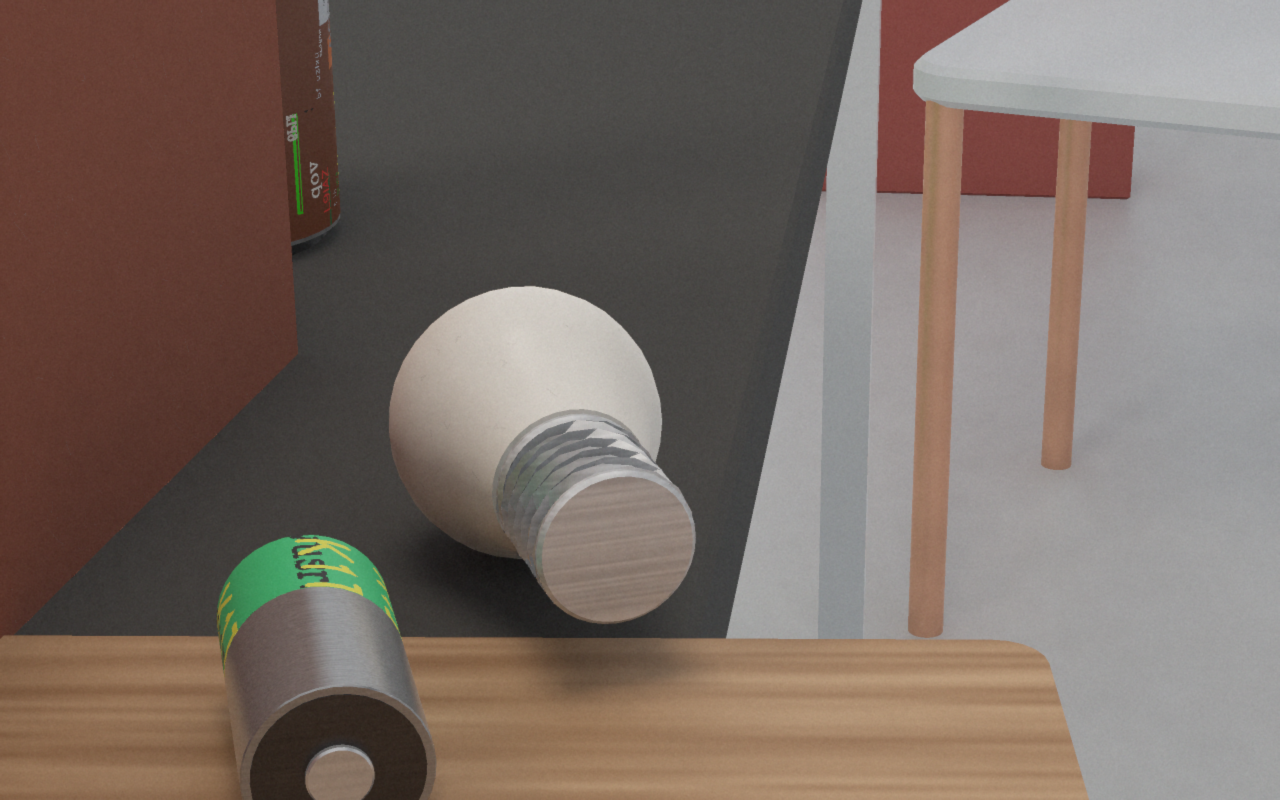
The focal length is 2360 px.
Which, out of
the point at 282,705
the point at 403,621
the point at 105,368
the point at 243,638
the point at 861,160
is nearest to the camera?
the point at 282,705

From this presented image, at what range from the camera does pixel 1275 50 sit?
175.1 centimetres

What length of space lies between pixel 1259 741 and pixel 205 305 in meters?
1.391

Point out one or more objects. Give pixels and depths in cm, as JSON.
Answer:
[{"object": "bulb", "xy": [544, 449], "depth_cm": 36.3}]

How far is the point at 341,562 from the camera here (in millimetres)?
346

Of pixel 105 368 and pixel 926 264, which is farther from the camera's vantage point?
pixel 926 264

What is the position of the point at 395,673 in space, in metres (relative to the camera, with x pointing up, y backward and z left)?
(-0.037, -0.318, 0.033)

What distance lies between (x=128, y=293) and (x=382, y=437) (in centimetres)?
6.5

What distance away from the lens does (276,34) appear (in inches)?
19.08

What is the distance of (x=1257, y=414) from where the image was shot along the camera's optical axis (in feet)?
7.622

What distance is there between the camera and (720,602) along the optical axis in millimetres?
424

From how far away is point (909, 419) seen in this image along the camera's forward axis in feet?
7.610

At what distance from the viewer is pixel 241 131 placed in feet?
1.538

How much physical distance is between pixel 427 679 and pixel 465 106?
0.378m

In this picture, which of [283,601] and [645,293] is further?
[645,293]

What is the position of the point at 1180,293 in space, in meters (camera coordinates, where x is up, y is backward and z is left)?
(0.121, -2.679, -0.613)

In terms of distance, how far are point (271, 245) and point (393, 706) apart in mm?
198

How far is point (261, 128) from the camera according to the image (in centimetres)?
48.0
